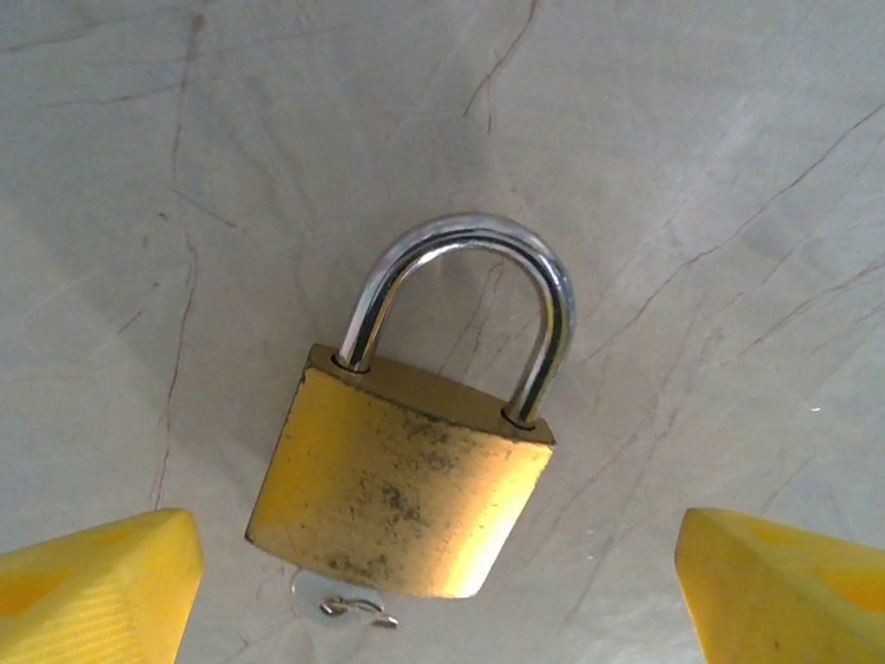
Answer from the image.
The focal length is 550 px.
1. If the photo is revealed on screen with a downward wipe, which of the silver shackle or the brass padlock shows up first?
the silver shackle
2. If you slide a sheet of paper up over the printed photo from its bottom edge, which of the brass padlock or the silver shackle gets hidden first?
the brass padlock
